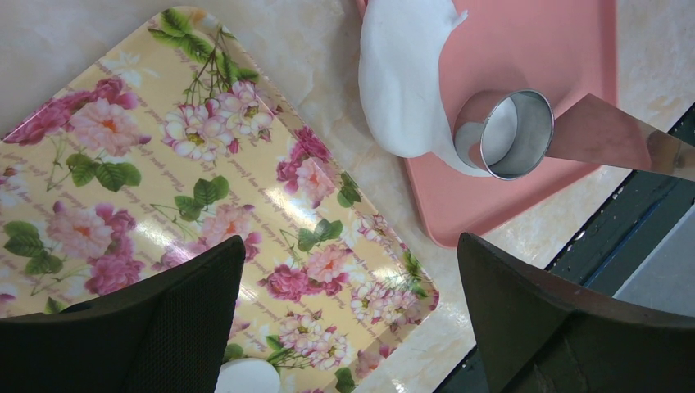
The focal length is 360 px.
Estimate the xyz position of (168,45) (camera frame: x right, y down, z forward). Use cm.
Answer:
(-10.5, -8.6, 19.9)

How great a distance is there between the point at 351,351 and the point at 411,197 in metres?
0.146

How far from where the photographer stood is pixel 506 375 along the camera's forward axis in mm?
101

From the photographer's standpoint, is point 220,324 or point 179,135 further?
point 179,135

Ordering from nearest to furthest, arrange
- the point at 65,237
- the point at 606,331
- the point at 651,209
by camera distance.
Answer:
the point at 606,331, the point at 65,237, the point at 651,209

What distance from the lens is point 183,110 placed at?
8.32 inches

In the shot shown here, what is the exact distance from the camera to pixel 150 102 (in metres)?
0.204

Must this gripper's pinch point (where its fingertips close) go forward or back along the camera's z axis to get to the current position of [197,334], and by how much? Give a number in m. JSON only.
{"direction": "back", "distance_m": 0.048}

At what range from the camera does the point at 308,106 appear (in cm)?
24.1

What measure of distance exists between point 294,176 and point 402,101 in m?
0.089

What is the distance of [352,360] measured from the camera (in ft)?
1.036

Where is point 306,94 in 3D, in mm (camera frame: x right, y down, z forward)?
(-32, -69, 238)

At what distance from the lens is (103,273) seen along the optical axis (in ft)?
0.722

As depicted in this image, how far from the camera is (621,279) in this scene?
427 mm

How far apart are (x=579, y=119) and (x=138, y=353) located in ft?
1.084

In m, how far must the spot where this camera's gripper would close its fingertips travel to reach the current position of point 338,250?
0.130

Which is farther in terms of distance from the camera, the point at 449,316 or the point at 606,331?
the point at 449,316

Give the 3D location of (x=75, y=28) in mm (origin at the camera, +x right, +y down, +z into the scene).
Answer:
(-147, -89, 185)

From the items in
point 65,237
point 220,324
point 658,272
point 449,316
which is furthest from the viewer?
point 658,272

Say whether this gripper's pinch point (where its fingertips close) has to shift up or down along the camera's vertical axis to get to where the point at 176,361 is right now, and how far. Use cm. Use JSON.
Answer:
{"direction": "down", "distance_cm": 2.3}

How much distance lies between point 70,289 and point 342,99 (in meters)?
0.211

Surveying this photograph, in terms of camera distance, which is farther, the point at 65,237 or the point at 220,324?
the point at 65,237

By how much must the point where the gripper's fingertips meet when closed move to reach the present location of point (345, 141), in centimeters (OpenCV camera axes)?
(-0.6, -5.9, 10.8)

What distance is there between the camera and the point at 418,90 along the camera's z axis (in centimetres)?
24.0

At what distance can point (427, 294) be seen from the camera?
0.317 m

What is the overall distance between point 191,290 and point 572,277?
1.393 feet

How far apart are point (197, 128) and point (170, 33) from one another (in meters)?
0.054
